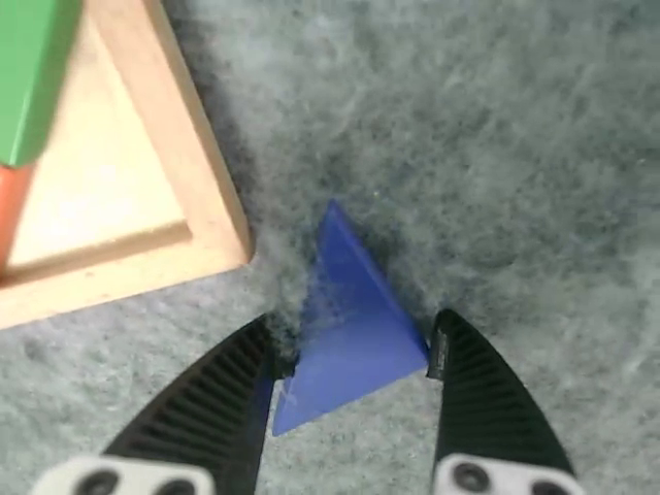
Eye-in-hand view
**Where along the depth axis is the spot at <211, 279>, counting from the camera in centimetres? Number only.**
11.6

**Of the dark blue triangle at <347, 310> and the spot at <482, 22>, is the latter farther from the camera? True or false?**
False

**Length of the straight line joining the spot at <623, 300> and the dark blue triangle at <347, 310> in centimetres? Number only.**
6.6

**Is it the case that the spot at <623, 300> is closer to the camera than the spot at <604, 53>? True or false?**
False

